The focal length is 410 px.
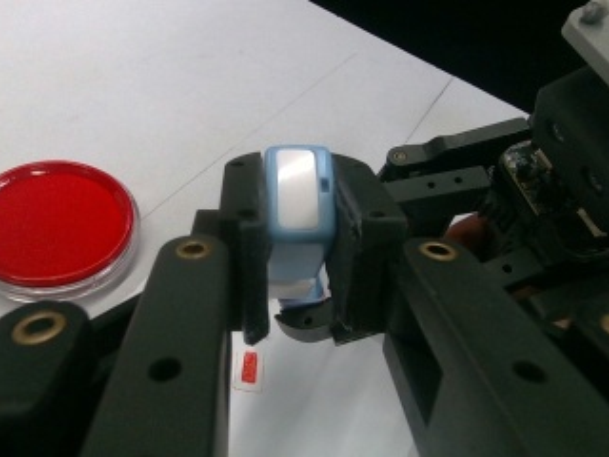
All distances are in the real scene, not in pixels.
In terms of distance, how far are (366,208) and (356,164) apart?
25 mm

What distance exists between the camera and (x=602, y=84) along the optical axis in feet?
0.409

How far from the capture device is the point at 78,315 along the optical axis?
0.060m

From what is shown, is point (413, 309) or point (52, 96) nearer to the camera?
point (413, 309)

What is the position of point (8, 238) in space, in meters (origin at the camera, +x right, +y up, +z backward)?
(-0.135, -0.005, -0.174)

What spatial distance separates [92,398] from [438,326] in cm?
5.5

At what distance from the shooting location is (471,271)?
0.248 ft

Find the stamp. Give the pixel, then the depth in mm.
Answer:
(295, 202), 101 mm

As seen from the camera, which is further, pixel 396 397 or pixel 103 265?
pixel 396 397

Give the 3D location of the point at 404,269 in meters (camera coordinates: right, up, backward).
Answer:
(0.019, -0.008, -0.080)

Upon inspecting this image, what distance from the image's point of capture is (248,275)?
8.6cm

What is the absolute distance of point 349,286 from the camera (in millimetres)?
91

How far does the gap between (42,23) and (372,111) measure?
0.278 meters

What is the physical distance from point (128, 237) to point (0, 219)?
2.29 inches

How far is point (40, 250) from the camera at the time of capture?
0.176 meters

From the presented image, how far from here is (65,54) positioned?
0.288 m

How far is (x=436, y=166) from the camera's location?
6.74 inches

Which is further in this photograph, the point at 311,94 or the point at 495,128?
the point at 311,94
